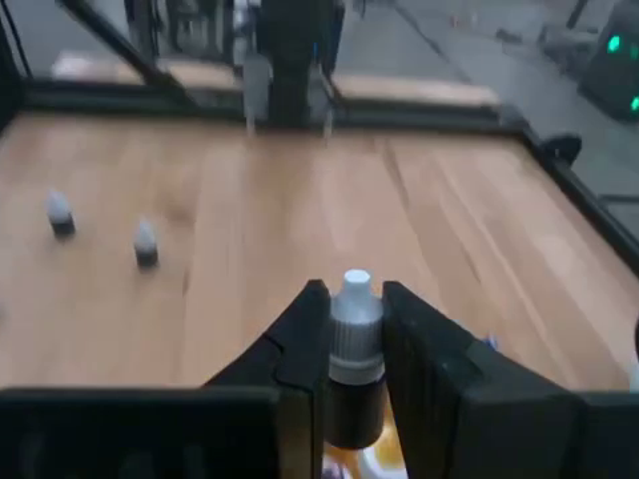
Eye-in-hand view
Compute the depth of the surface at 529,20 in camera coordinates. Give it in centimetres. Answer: 416.7
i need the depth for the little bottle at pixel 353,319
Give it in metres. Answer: 0.096
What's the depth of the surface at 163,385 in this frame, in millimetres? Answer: 315
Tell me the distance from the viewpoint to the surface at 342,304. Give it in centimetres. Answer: 9.8
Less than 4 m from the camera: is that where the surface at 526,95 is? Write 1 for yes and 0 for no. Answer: 1
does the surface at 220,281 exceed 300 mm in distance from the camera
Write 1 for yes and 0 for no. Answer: 1
